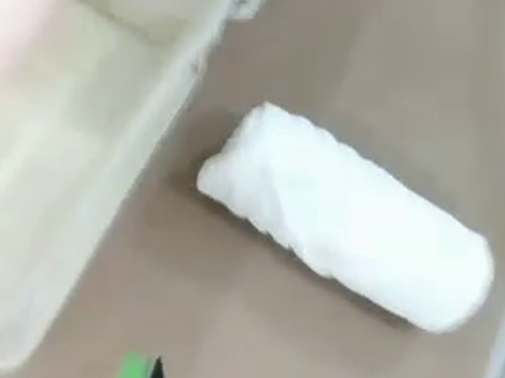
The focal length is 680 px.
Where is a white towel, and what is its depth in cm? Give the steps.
Position in the image: (367, 232)
Opposite edges: (230, 140), (478, 307)
Span in pixels = √((478 − 230)² + (307 − 140)²) = 299 px
Actual span ≈ 20.5 cm
Depth = focal length × actual span / span in pixels = 680 × 20.5 / 299 = 46.6 cm
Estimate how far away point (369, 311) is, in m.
0.497
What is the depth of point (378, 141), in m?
0.554
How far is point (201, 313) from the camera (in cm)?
44.0
